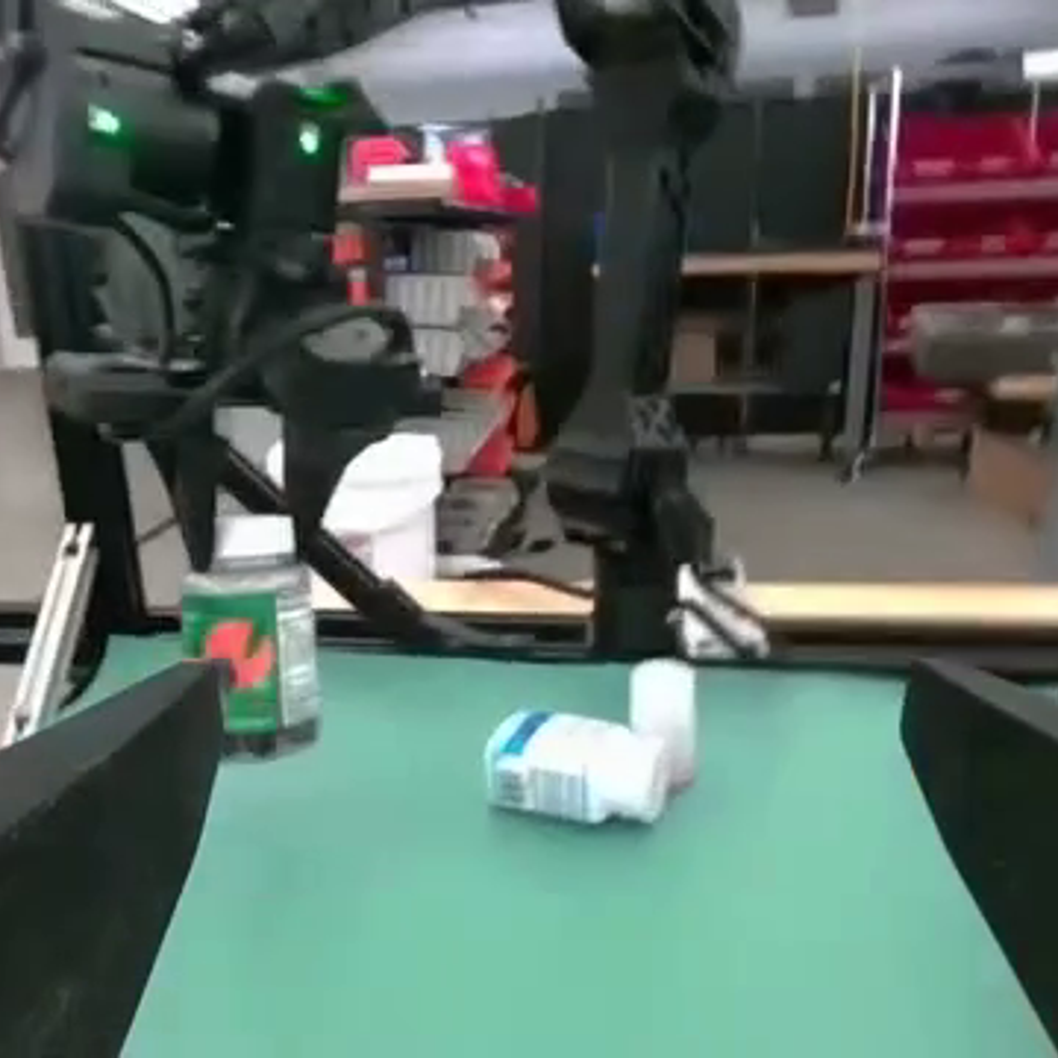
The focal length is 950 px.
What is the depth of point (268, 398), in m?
0.406
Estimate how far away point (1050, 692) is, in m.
0.558
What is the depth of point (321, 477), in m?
0.451
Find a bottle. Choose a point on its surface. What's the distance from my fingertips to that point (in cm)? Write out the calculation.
Where the fingertips would meet: at (560, 695), depth: about 10.9 cm
Bottle: at (571, 768), depth: about 45.4 cm
Forward = object depth - fingertip depth = 45.4 - 10.9 = 34.5 cm
Right of the fingertips: about 3.9 cm
Down from the fingertips: about 9.4 cm
Distance = sqrt(forward^2 + right^2 + down^2) = sqrt(34.5^2 + 3.9^2 + 9.4^2) = 36.0 cm
